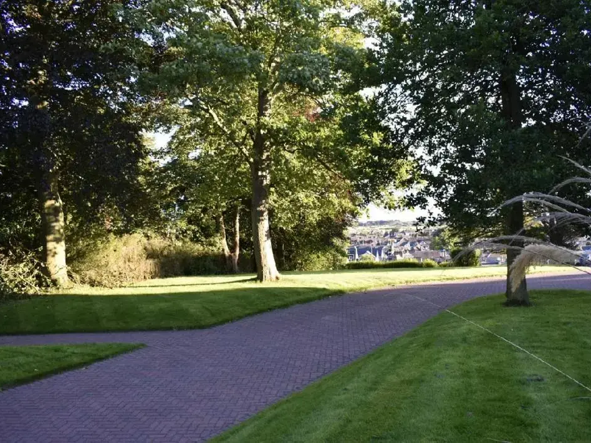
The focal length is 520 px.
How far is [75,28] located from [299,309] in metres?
12.6

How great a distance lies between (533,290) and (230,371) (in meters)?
12.2

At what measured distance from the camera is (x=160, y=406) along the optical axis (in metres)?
7.70

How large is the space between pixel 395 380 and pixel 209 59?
1368 centimetres

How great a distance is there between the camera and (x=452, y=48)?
43.0 ft

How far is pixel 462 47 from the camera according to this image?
493 inches

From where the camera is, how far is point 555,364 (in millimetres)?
7247

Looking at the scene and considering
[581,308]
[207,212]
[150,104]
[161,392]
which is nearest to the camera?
[161,392]

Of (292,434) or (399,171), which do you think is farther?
(399,171)

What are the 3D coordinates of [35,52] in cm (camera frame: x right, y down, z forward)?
(-818, -534, 1668)

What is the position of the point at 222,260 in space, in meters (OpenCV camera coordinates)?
(-5.02, 2.70, 36.12)

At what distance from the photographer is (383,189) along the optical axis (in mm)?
18421

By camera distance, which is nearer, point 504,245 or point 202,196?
point 504,245

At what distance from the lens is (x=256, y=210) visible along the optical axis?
22.3 meters

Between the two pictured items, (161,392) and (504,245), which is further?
(161,392)

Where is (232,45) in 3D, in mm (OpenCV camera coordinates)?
(-2215, -6221, 18616)

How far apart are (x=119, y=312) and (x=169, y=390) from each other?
8.20 metres

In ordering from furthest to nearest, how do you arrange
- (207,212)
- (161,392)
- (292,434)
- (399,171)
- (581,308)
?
1. (207,212)
2. (399,171)
3. (581,308)
4. (161,392)
5. (292,434)

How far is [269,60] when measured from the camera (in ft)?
66.6

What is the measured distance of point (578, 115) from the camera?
12.4 meters

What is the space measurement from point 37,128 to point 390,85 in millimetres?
10317

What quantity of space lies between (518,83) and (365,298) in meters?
9.22

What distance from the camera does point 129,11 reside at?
16.6m
